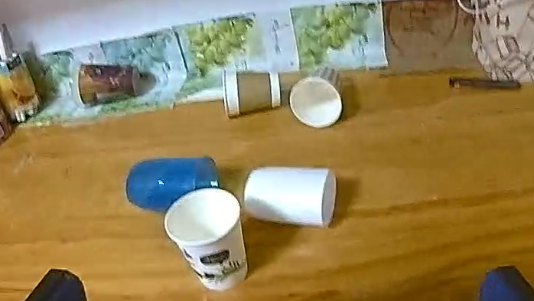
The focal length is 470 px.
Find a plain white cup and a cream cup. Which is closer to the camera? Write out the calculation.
Plain white cup: at (289, 196), depth ~ 48.8 cm
Cream cup: at (317, 100), depth ~ 65.3 cm
Comparison: 48.8 < 65.3
Closer: plain white cup
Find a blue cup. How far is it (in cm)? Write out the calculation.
Pixel: (170, 182)
Opposite edges: (124, 187), (220, 183)
Size in the image = sqrt((220 - 124)**2 + (187 - 183)**2) = 96 px
True size ~ 11.6 cm
Distance = focal length * true size / size in the image = 470 * 11.6 / 96 = 56.8 cm
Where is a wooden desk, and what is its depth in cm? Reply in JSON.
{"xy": [392, 284], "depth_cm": 42.9}
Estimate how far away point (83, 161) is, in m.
0.686
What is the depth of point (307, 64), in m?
0.837
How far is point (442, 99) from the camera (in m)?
0.674
